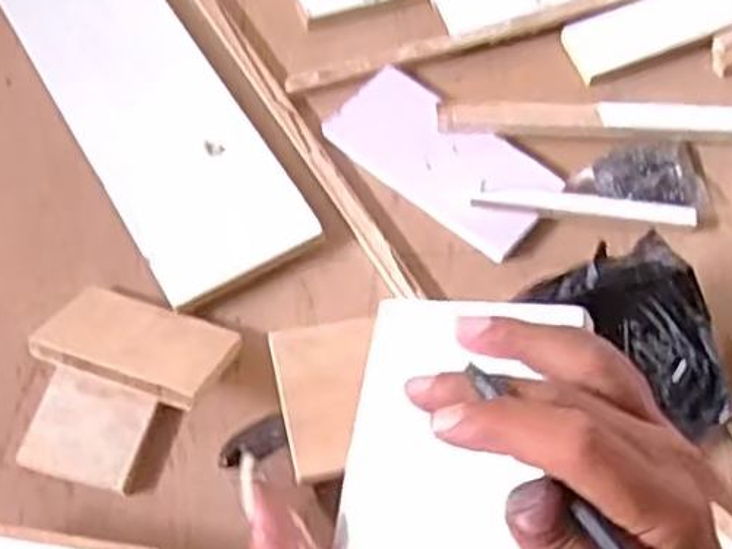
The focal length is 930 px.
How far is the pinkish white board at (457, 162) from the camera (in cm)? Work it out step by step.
Edge pixels: (352, 96), (535, 226)
Physical size ≈ 21.7 cm
Apparent size = sqrt((535 - 352)^2 + (226 - 96)^2) = 224 px
Distance = focal length * physical size / apparent size = 930 * 21.7 / 224 = 90.1 cm
